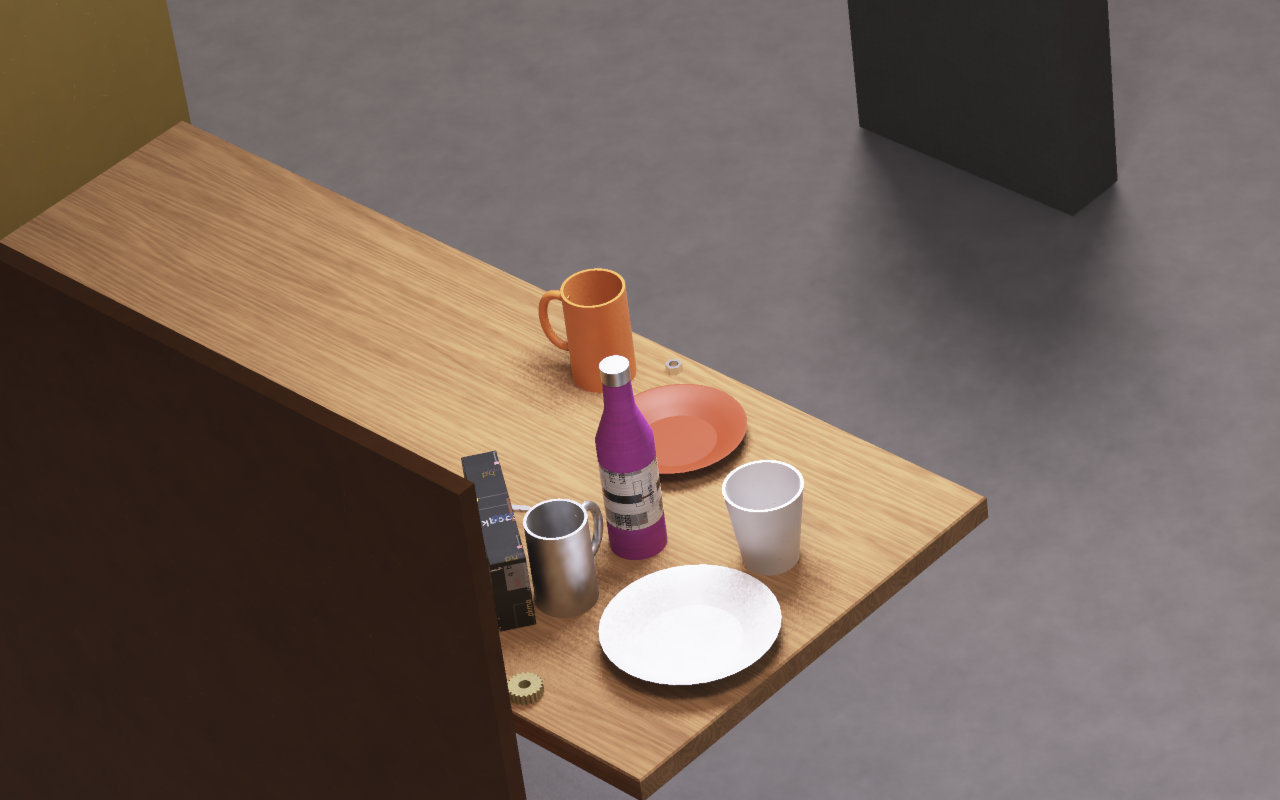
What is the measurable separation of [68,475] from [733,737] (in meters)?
1.510

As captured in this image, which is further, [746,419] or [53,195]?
[53,195]

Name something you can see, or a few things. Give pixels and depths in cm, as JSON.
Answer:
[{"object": "mug", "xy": [563, 555], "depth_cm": 473.4}]

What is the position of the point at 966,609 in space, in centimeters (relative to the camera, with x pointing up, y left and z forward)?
(-27.3, -42.5, 613.1)

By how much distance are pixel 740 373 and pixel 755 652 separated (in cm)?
192.0

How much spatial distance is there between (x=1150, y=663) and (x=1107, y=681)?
0.208 ft

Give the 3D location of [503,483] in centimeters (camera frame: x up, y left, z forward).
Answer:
(-8.5, 14.0, 482.4)

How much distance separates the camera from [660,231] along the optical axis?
6870 millimetres

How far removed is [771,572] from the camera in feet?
15.745

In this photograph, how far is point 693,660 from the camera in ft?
15.435

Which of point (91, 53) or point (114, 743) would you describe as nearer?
point (114, 743)

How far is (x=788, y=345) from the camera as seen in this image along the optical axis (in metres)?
6.620

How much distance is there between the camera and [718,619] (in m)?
4.750

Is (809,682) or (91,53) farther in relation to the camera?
(809,682)

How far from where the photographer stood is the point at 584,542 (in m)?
4.743

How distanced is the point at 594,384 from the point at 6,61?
0.804 m

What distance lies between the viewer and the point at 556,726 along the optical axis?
4.654 m

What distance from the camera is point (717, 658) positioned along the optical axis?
470.3cm
